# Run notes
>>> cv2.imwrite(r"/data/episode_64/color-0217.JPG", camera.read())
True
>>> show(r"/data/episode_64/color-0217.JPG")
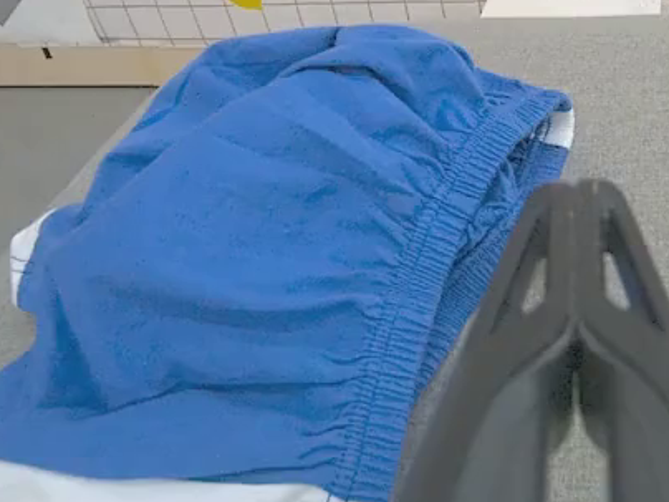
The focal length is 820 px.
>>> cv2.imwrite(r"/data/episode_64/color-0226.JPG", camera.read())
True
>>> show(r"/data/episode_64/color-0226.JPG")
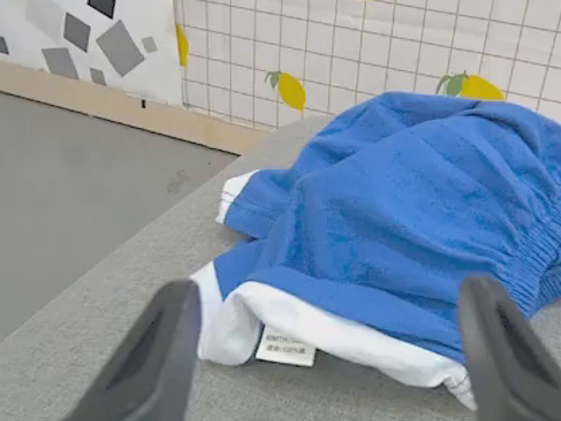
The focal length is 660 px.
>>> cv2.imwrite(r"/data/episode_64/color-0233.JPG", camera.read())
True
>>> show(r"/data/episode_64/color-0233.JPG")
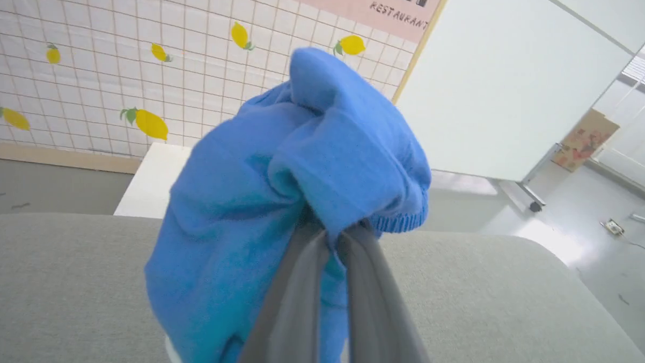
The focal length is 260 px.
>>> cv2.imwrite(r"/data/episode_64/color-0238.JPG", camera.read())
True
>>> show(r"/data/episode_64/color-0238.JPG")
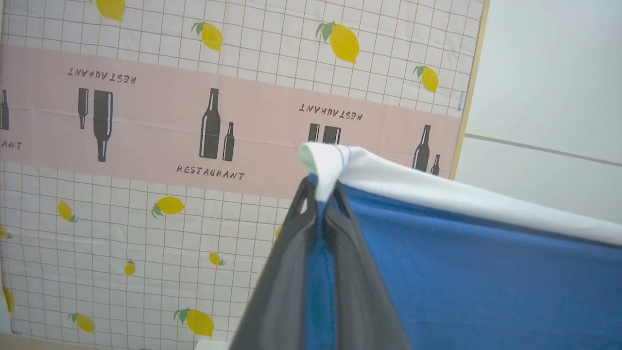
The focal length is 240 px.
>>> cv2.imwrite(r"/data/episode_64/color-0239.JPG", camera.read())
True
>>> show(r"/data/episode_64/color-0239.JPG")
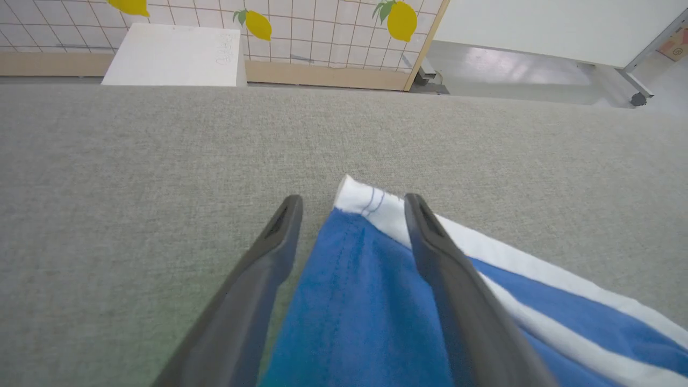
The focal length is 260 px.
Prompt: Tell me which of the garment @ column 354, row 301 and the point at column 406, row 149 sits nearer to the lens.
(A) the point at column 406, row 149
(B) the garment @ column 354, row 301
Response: B

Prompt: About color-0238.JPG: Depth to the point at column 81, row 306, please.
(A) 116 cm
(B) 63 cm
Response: B

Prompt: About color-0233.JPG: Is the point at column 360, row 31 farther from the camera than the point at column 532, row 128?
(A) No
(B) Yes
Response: A

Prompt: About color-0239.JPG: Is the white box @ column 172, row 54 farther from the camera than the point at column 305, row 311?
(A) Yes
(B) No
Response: A

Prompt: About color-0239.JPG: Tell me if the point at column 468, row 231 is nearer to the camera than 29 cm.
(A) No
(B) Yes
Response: B

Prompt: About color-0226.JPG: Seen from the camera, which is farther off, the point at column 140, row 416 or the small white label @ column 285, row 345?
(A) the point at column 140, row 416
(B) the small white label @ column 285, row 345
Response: B

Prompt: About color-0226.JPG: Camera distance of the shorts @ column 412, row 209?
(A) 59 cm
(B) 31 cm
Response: B

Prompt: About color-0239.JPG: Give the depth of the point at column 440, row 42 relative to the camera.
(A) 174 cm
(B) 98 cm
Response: B

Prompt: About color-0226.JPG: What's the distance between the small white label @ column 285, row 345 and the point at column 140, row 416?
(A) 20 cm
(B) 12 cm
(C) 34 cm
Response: A

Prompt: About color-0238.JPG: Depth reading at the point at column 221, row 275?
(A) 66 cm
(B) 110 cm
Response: A

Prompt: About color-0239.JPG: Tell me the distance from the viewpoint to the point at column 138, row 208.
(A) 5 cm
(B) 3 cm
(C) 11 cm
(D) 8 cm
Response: C

